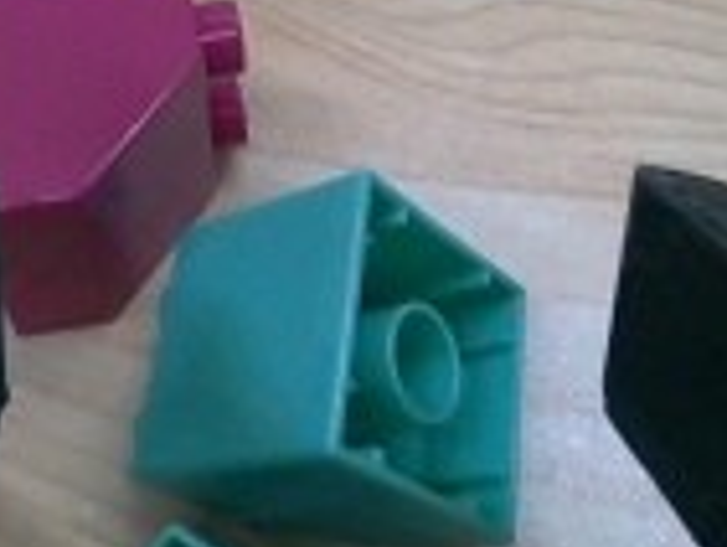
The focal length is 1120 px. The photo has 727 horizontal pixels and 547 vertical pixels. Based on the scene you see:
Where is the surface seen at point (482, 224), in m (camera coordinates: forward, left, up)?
(0.153, -0.015, 0.007)

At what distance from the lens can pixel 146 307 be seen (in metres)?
0.144

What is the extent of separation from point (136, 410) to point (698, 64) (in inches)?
3.71

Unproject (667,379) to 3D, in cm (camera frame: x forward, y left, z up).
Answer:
(9.5, -2.4, -0.8)

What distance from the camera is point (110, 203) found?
12.3cm

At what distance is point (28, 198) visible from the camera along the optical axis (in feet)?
0.357

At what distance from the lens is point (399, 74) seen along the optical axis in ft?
0.535

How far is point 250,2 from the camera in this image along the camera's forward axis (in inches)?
6.58

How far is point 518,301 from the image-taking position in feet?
0.450

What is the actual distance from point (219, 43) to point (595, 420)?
0.065 m

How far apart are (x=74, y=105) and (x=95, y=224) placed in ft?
0.044

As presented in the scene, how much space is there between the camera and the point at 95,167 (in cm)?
11.7

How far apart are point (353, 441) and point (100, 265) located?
3.6 cm

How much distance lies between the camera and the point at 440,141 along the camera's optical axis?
0.159 m

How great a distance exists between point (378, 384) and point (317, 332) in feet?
0.033

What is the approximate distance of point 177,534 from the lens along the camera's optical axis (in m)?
0.117

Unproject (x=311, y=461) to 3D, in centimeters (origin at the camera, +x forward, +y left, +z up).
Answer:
(10.7, 0.5, -1.8)
